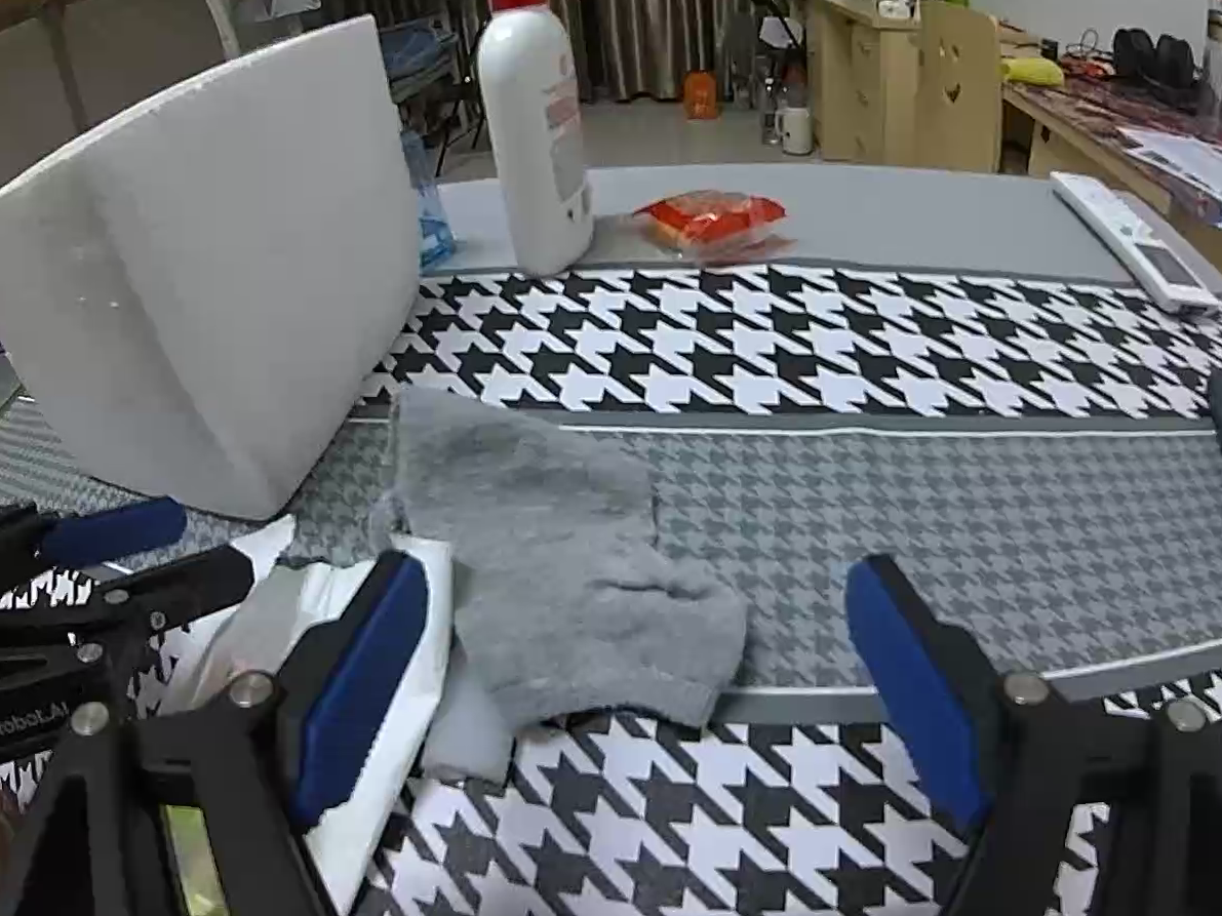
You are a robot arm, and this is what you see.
**Estimate the camera's range to the red snack bag @ (x=705, y=227). Use centimetres. Number only.**
32.8

**Figure out the length of the red snack bag @ (x=705, y=227). Use centimetres. Number only.**
7.8

